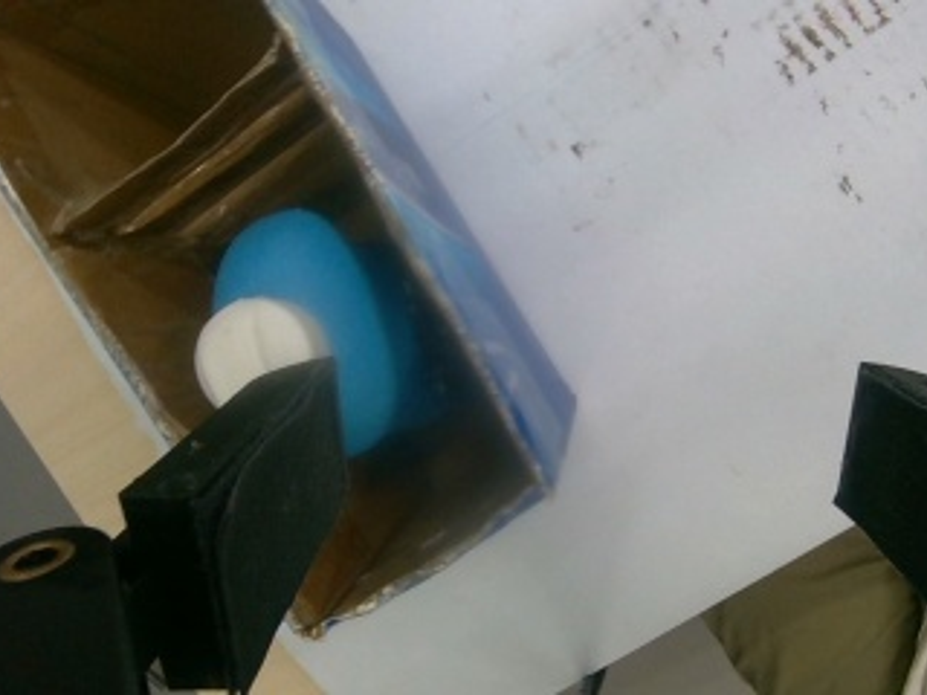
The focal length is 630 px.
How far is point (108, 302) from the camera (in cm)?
20.5
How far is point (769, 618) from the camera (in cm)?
47.2
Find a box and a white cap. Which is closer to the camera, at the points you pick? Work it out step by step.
Box: at (160, 120), depth ~ 30.8 cm
White cap: at (262, 337), depth ~ 16.0 cm
Comparison: 16.0 < 30.8
Closer: white cap
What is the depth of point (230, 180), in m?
0.243
